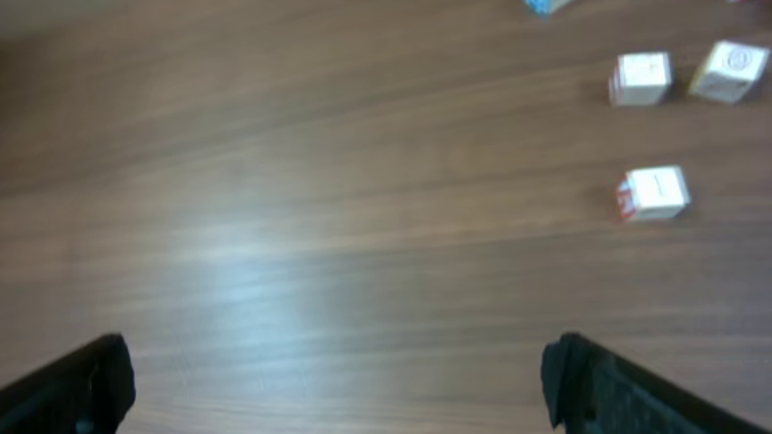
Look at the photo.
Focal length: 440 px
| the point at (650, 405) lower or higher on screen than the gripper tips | Lower. |
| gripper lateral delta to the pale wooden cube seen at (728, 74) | 29 cm to the right. |
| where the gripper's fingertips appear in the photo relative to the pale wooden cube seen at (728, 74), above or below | Below. |
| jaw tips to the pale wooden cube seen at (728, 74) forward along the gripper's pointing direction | 26 cm. |
